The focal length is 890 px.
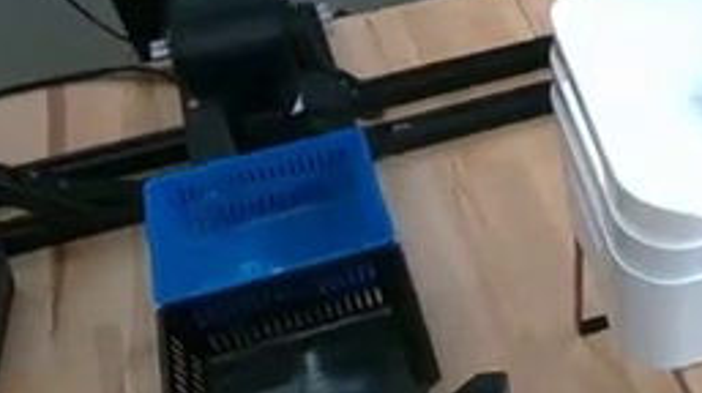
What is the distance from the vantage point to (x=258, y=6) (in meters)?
0.619

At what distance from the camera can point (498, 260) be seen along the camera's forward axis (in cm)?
64.7

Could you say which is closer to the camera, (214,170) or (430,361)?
(430,361)

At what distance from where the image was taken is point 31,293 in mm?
711

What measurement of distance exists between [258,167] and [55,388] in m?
0.197

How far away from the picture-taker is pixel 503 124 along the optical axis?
2.442ft

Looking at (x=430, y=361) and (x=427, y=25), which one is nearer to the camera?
(x=430, y=361)

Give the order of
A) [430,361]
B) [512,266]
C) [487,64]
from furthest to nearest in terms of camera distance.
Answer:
[487,64] → [512,266] → [430,361]

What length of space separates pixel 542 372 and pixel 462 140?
0.234 meters

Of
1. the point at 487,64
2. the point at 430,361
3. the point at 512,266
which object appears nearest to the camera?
the point at 430,361

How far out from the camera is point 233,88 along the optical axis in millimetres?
653

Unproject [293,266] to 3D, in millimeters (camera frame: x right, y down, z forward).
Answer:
(-34, 46, 602)

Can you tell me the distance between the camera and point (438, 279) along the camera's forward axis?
25.44 inches

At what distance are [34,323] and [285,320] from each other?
7.27 inches

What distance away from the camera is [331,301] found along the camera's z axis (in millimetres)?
624

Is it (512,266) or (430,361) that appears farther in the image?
(512,266)

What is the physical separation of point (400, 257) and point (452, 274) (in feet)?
0.203

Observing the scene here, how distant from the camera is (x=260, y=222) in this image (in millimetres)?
669

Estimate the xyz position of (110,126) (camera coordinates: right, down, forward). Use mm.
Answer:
(-191, -56, 816)

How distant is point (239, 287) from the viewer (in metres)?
0.604

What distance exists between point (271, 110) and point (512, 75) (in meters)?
0.211

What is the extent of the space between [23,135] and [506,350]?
46.0 centimetres

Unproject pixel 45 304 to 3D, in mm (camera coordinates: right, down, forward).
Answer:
(-210, 78, 700)
